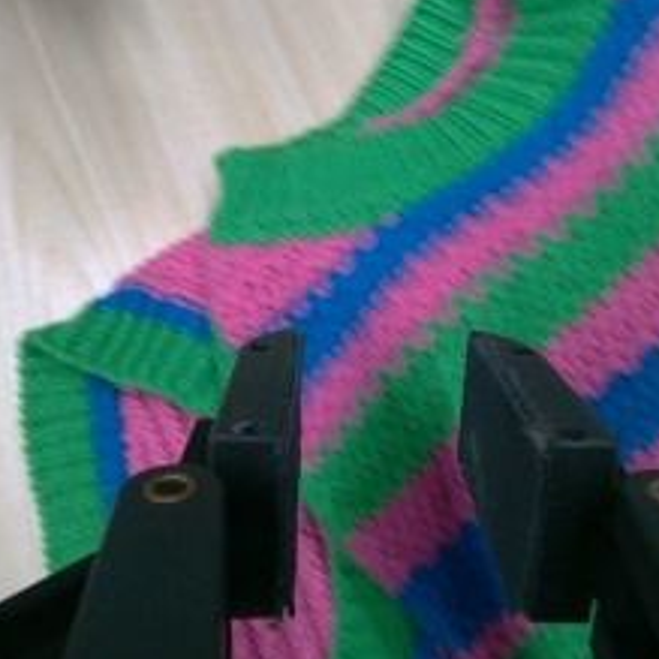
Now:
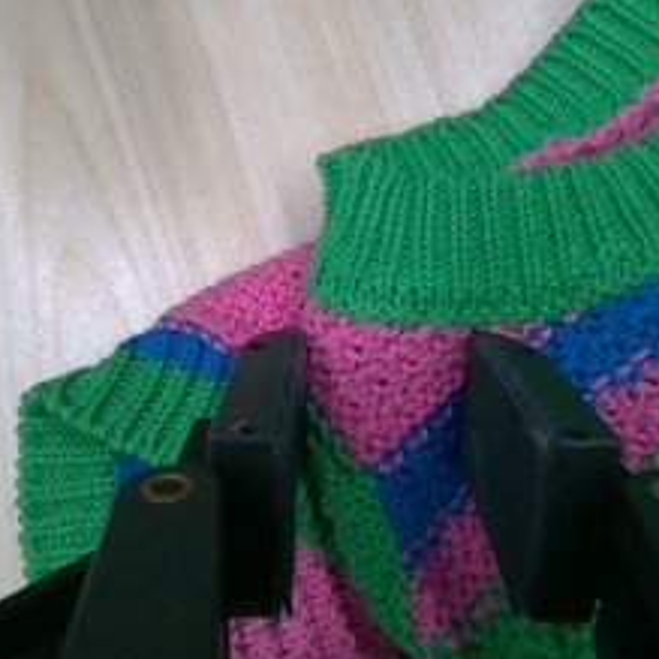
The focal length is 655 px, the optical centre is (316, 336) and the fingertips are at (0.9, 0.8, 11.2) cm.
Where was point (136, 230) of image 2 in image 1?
[99, 227]
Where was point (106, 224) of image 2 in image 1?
[77, 226]
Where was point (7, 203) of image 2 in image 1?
[6, 221]
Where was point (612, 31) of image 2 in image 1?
[419, 48]
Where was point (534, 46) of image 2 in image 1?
[377, 68]
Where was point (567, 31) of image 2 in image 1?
[391, 52]
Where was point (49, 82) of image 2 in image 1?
[31, 133]
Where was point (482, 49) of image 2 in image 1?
[341, 74]
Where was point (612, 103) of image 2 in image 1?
[421, 94]
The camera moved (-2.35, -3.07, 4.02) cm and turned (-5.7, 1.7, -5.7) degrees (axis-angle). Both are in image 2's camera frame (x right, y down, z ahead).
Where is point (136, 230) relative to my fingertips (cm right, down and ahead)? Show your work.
Match in image 1: (99, 227)
Lens distortion: small
Without the rotation = (99, 227) rotated by (5.7, -1.7, 5.7) degrees = (87, 134)
Parallax in y = 134 - 230 = -96 px
Pixels from centre = 134 - 336 = -202 px
Depth = (focal length · move down - pixels from centre · move ahead) / parallax = (655 · (-3.07) - (-202) · 4.02) / (-96) = (-2010.85 - (-812.04)) / (-96) = -1198.81 / (-96) = 12.5 cm
Right of the camera = (x - centre x) · depth / focal length = (136 - 316) · 12.5 / 655 = -3.4 cm
Down from the camera = (y - centre y) · depth / focal length = (230 - 336) · 12.5 / 655 = -2.0 cm
Offset = (right, down, depth) - fingertips = (-3.4, -2.0, 12.5) - (0.9, 0.8, 11.2) = (-4.3, -2.8, 1.3) cm
Is that point where the fingertips would close? no
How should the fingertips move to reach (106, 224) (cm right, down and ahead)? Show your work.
Match in image 1: (77, 226)
Lens distortion: small
Without the rotation = (77, 226) rotated by (5.7, -1.7, 5.7) degrees = (65, 131)
Parallax in y = 131 - 224 = -93 px
Pixels from centre = 131 - 336 = -205 px
Depth = (focal length · move down - pixels from centre · move ahead) / parallax = (655 · (-3.07) - (-205) · 4.02) / (-93) = (-2010.85 - (-824.1)) / (-93) = -1186.75 / (-93) = 12.8 cm
Right of the camera = (x - centre x) · depth / focal length = (106 - 316) · 12.8 / 655 = -4.1 cm
Down from the camera = (y - centre y) · depth / focal length = (224 - 336) · 12.8 / 655 = -2.2 cm
Offset = (right, down, depth) - fingertips = (-4.1, -2.2, 12.8) - (0.9, 0.8, 11.2) = (-5.0, -3.0, 1.6) cm
Is that point where the fingertips would close? no
